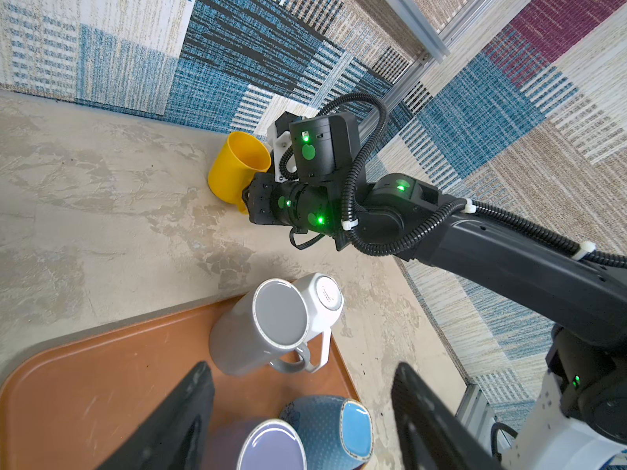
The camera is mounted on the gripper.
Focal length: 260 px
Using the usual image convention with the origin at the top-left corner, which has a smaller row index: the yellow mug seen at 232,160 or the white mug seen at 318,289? the yellow mug
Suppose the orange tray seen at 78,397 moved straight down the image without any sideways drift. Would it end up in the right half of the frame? no
